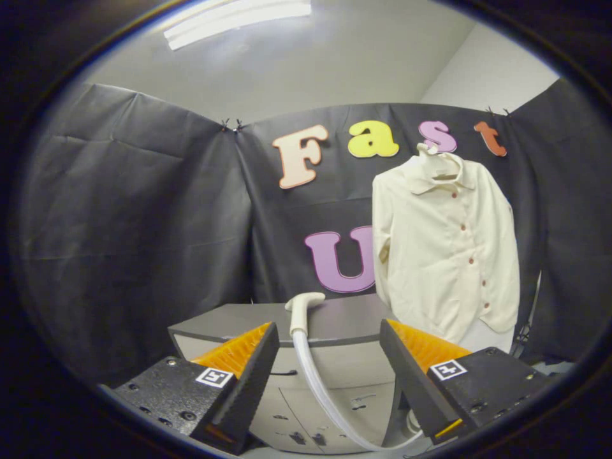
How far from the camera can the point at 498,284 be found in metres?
0.36

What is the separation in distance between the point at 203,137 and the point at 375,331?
1.11m

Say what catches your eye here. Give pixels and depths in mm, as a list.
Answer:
- grey cabinet [331,382]: 294 mm
- cream button-up shirt [449,245]: 423 mm

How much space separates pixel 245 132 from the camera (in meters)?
1.02

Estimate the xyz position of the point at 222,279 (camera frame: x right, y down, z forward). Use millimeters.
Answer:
(-327, 215, 738)

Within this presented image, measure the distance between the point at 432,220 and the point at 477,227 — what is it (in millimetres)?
138

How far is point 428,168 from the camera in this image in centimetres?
47.2

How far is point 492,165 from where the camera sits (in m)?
0.73

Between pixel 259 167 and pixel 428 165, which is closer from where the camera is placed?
pixel 428 165

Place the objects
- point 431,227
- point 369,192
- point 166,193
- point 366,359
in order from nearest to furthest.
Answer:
point 366,359 → point 431,227 → point 166,193 → point 369,192

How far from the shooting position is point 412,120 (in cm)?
85.3

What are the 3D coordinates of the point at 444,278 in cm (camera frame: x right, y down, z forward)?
(32.9, 13.3, 41.1)

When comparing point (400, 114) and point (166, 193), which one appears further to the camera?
point (400, 114)

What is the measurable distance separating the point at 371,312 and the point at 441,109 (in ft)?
4.18

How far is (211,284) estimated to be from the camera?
708mm

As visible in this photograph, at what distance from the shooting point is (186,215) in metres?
0.72

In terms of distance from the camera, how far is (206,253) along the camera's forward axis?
29.05 inches

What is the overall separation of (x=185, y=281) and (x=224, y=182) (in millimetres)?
530
